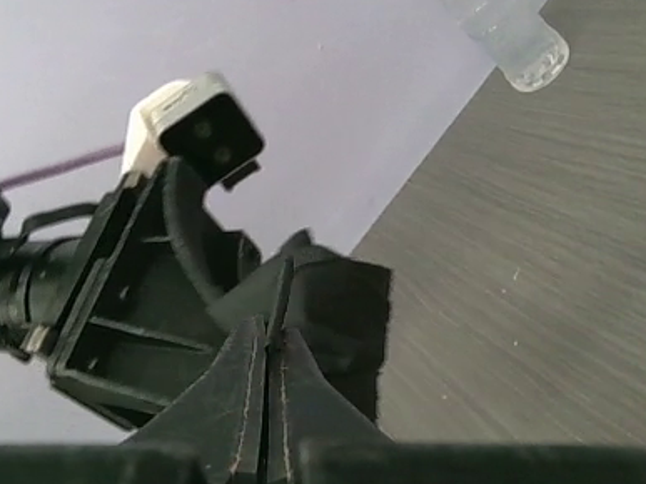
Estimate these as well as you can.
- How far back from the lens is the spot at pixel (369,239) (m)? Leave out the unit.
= 0.759
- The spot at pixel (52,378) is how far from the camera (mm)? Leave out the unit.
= 220
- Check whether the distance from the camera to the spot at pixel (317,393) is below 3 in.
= No.
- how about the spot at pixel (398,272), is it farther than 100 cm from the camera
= No.
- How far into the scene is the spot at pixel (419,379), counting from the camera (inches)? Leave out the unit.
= 22.4
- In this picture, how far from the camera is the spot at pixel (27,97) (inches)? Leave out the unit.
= 25.9
